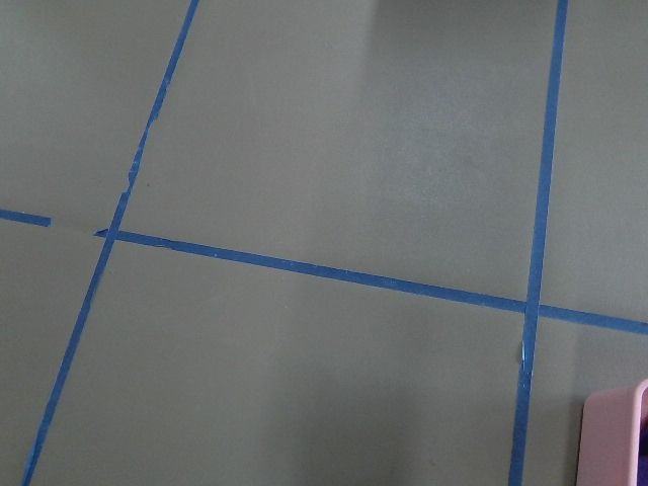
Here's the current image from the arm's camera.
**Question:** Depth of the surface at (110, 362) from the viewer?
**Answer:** 43 centimeters

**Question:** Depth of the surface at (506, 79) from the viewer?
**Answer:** 46 centimeters

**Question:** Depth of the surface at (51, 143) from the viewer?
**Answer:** 51 centimeters

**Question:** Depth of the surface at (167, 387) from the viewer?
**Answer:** 42 centimeters

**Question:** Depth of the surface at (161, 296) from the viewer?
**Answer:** 44 centimeters

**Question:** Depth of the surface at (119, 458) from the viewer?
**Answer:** 40 centimeters

